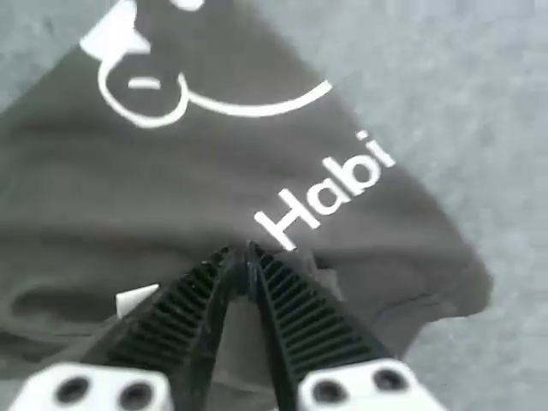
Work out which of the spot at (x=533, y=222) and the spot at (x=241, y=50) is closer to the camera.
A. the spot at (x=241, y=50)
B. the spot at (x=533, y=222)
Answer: A. the spot at (x=241, y=50)
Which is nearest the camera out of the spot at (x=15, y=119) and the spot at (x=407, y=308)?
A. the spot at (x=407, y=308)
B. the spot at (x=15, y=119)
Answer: B. the spot at (x=15, y=119)
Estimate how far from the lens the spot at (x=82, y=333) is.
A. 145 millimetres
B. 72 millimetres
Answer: A. 145 millimetres
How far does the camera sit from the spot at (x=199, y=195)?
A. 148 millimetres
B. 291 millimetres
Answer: A. 148 millimetres
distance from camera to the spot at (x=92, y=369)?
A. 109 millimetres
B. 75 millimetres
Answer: B. 75 millimetres
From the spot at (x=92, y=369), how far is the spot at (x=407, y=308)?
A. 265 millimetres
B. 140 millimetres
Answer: B. 140 millimetres
